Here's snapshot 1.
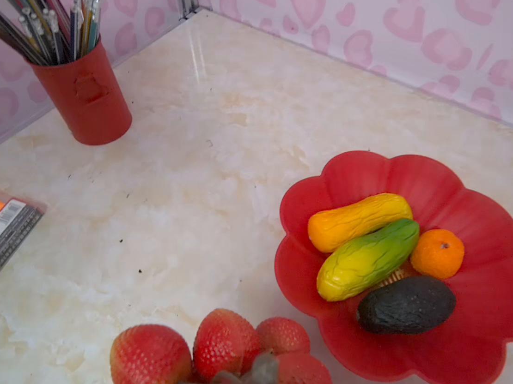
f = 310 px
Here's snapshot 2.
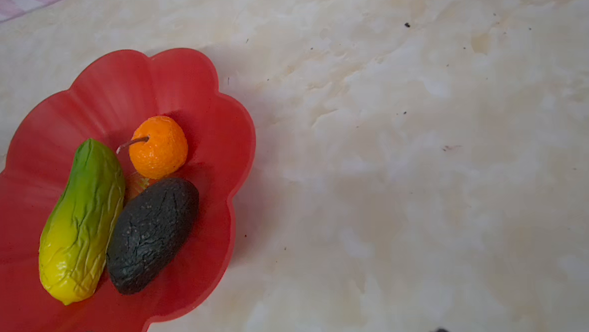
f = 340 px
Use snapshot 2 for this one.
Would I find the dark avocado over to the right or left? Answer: left
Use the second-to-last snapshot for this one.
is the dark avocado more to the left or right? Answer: right
